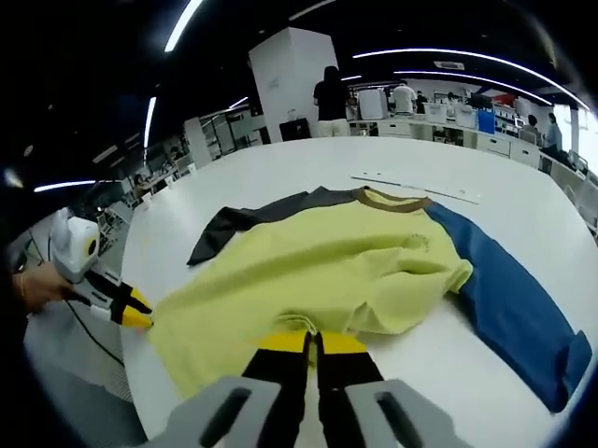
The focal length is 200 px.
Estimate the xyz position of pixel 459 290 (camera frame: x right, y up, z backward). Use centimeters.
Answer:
(14.6, -5.0, -14.6)

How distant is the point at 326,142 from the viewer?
95.0 cm

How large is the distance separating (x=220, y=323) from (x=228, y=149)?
6.409m

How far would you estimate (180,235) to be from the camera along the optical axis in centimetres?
40.0

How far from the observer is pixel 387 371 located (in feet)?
0.394

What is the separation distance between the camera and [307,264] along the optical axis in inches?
9.31

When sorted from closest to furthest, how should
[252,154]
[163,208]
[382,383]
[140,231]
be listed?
[382,383]
[140,231]
[163,208]
[252,154]

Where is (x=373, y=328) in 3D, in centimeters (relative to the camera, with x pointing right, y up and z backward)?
(4.8, -6.6, -13.1)

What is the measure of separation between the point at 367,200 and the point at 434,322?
238 millimetres

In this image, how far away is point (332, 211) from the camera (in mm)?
327

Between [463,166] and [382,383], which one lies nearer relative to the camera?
[382,383]

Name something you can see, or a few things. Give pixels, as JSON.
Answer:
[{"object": "blue sleeve", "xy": [510, 299]}]

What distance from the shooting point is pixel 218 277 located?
0.246 metres

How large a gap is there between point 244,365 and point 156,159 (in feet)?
20.508

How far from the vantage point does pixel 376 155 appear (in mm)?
587

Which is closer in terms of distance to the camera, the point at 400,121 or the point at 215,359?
the point at 215,359

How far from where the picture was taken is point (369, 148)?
678 millimetres

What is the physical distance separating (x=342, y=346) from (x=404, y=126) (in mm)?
2329
